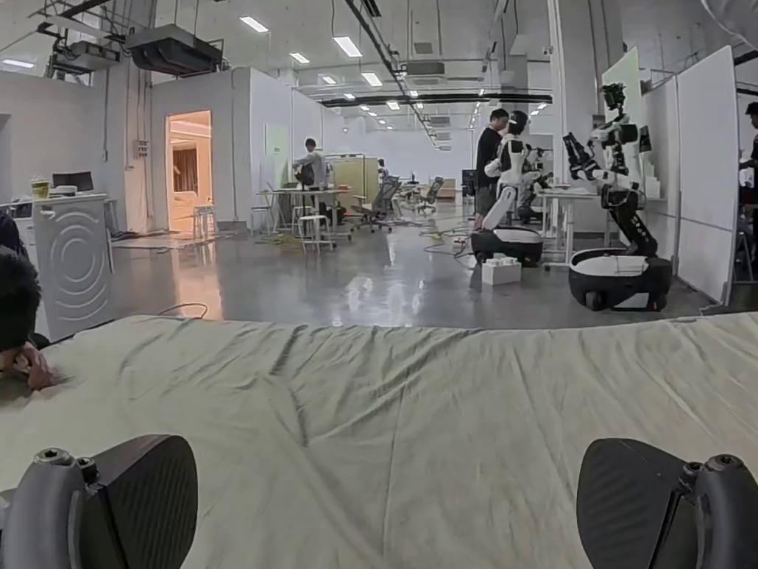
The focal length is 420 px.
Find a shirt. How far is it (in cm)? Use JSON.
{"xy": [489, 140], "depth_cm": 428.6}
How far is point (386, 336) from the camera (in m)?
0.982
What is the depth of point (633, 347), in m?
0.819
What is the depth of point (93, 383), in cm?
66.9
